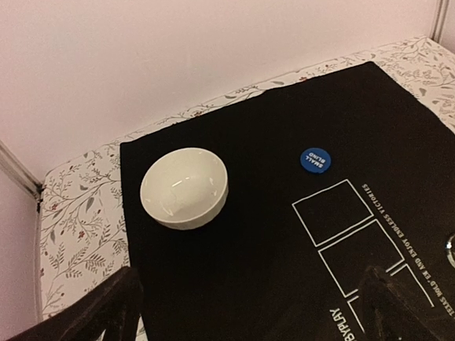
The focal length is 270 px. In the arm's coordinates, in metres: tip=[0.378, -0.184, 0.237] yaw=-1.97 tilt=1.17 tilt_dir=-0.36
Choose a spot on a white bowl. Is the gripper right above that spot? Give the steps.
White bowl: pixel (184, 188)
Spot straight below the gripper: (270, 325)
Offset right in the image ≈ -0.116 m
Offset up in the image ≈ 0.185 m
Image right, in the arm's axes = (cos(yaw), sin(yaw)) = (cos(-1.97), sin(-1.97)) = (-0.389, -0.921)
Image up, in the arm's axes = (-sin(yaw), cos(yaw)) = (0.921, -0.389)
Move = offset right · image right + offset up · image up = -0.116 · (-0.389, -0.921) + 0.185 · (0.921, -0.389) = (0.216, 0.035) m
Goal = tip + move = (0.378, -0.184) + (0.216, 0.035) = (0.594, -0.149) m
Distance to move = √(0.216² + 0.035²) = 0.219 m
Lined up (within 0.02 m)? 0.219 ≥ 0.02, so no
